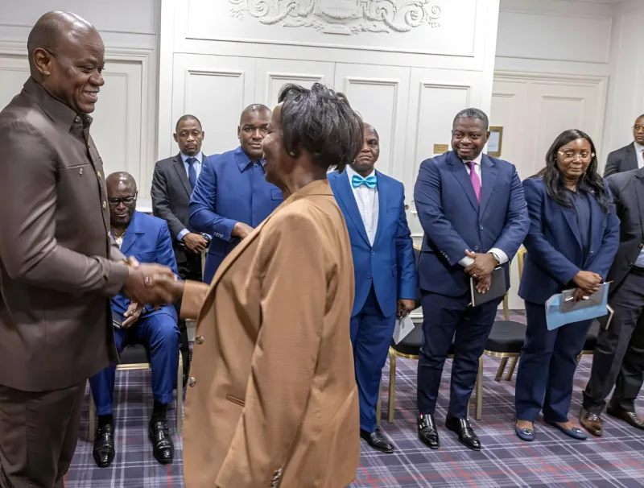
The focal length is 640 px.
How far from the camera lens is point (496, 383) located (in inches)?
172

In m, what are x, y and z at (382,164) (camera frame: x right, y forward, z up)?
(0.51, 5.36, 0.66)

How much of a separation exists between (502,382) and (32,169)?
361 centimetres

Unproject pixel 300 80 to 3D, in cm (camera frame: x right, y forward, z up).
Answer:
(-17, 510, 130)

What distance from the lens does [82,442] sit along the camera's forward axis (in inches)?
126

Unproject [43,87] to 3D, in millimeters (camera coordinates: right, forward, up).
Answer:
(-737, 1698, 415)

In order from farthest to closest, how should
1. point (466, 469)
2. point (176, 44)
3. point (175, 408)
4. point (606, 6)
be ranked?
point (606, 6), point (176, 44), point (175, 408), point (466, 469)

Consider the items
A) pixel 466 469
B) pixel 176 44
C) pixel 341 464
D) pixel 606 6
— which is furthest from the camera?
pixel 606 6

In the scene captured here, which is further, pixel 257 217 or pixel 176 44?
pixel 176 44

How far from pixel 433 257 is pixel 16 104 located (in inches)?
85.9

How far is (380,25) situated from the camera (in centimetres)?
516

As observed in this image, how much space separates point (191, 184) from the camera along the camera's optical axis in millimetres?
4348

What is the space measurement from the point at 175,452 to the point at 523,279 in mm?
2033

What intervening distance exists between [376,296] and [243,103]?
8.10ft

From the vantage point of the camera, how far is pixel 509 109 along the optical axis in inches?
244

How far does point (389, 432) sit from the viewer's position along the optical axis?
11.4ft

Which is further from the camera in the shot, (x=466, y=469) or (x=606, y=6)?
(x=606, y=6)

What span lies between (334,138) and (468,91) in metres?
4.28

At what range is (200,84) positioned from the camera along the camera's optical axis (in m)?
4.95

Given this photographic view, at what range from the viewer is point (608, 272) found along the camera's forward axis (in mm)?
3598

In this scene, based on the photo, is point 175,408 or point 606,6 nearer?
point 175,408

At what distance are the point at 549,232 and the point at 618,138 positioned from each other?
3408mm

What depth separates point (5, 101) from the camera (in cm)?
521
